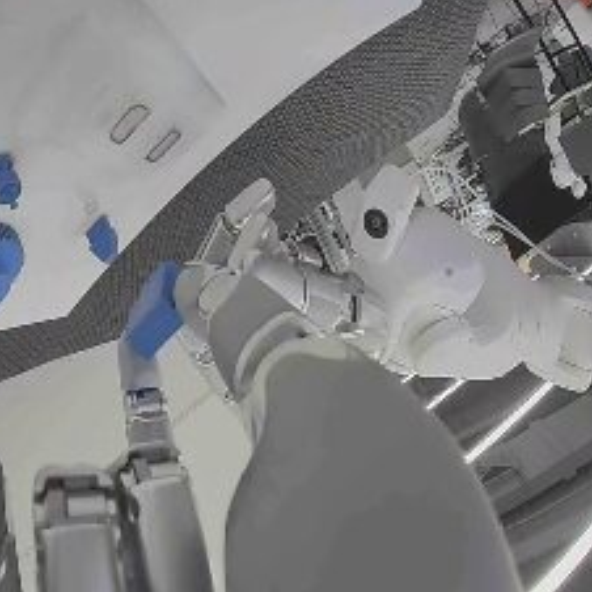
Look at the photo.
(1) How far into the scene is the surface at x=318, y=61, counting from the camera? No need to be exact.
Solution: 26 cm
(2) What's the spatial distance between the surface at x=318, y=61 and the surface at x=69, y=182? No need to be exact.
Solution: 18 cm
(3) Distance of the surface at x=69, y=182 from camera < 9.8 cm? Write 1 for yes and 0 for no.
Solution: 0
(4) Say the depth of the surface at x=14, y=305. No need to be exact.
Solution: 23 cm
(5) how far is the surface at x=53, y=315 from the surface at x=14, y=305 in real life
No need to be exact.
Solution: 8 cm
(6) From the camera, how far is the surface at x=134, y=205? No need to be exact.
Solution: 26 cm
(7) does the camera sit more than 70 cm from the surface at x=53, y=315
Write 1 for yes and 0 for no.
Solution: 0
